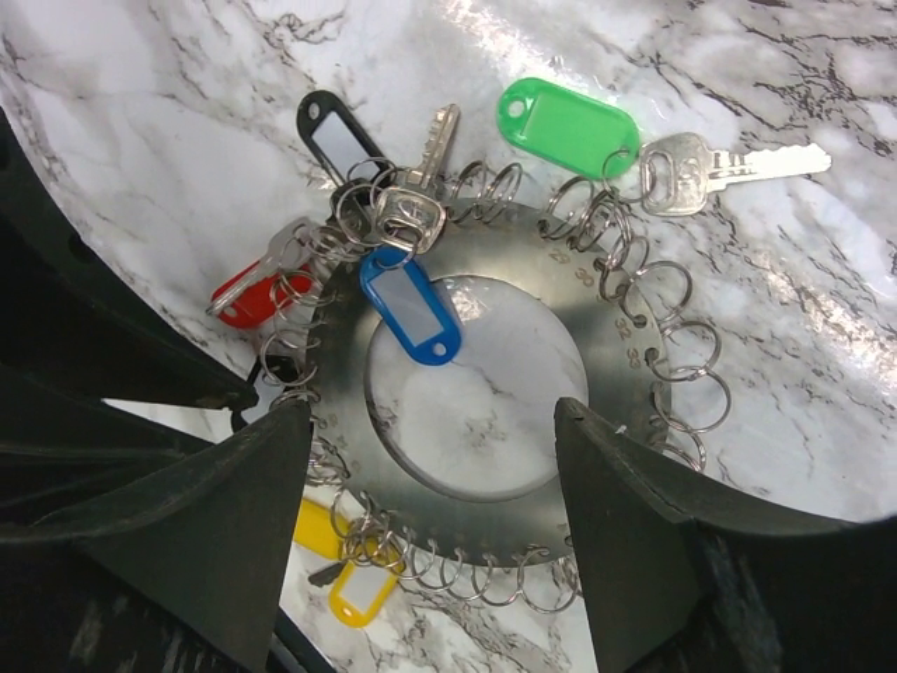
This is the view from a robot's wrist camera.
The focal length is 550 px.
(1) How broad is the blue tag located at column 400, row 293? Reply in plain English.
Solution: To grasp the blue tag located at column 400, row 293, the gripper must open about 2.2 cm.
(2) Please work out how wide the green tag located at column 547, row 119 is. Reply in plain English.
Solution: To grasp the green tag located at column 547, row 119, the gripper must open about 2.3 cm.
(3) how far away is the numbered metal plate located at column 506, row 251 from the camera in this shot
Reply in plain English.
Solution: The numbered metal plate located at column 506, row 251 is at a depth of 19.5 cm.
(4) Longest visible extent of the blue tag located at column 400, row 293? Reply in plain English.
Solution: The overall length of the blue tag located at column 400, row 293 works out to 4.8 cm.
